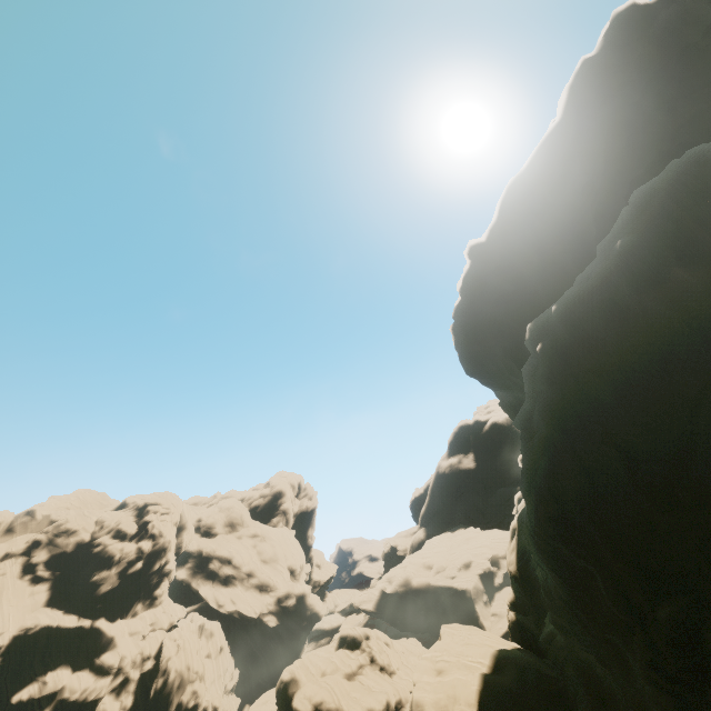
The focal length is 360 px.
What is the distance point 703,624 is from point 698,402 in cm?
610

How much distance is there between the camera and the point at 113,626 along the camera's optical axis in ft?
160

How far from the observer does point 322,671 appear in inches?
1441

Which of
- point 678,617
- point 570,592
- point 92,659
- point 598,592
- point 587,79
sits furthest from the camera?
point 92,659

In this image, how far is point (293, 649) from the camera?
66.5m

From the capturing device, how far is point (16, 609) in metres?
46.6

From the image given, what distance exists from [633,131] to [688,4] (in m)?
9.27

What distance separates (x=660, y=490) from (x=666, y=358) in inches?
159

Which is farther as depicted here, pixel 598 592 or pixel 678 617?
pixel 598 592

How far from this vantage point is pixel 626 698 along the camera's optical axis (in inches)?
535

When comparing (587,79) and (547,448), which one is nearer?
(547,448)

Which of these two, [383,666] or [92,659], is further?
[92,659]

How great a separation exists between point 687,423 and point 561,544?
5.55 m

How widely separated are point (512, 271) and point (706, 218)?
1047 inches

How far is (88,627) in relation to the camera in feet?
155

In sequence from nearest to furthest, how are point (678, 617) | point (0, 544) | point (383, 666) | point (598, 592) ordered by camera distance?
1. point (678, 617)
2. point (598, 592)
3. point (383, 666)
4. point (0, 544)

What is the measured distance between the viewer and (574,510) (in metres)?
11.9

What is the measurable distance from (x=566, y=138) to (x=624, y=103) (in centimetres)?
500

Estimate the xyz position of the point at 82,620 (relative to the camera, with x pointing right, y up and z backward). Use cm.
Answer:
(-3630, -3526, -4731)

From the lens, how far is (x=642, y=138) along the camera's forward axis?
24953 millimetres

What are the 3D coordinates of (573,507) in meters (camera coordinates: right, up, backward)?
(7.32, -5.08, -11.91)

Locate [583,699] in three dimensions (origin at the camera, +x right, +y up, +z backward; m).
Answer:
(11.12, -16.74, -17.31)

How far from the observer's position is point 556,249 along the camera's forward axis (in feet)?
102
